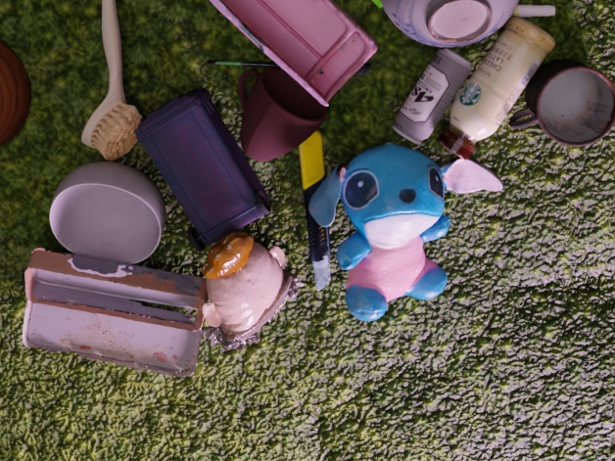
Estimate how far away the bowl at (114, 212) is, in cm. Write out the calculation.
Edge pixels: (49, 212), (165, 212)
True size across the line of sight ≈ 13.4 cm
Apparent size = 165 - 49 = 116 px
Focal length ≈ 900 px
Distance = focal length · true size / apparent size = 900 · 13.4 / 116 = 104.0 cm
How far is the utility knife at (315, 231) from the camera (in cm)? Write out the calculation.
Edge pixels: (310, 137), (324, 287)
True size across the line of sight ≈ 17.7 cm
Apparent size = √((324 - 310)² + (287 - 137)²) = 151 px
Distance = focal length · true size / apparent size = 900 · 17.7 / 151 = 105.5 cm
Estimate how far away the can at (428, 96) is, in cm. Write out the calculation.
Edge pixels: (459, 54), (404, 138)
True size across the line of sight ≈ 11.2 cm
Apparent size = √((459 - 404)² + (138 - 54)²) = 100 px
Distance = focal length · true size / apparent size = 900 · 11.2 / 100 = 100.8 cm
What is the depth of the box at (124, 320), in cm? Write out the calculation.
Edge pixels: (24, 293), (201, 327)
True size across the line of sight ≈ 21.6 cm
Apparent size = √((201 - 24)² + (327 - 293)²) = 180 px
Distance = focal length · true size / apparent size = 900 · 21.6 / 180 = 108.0 cm
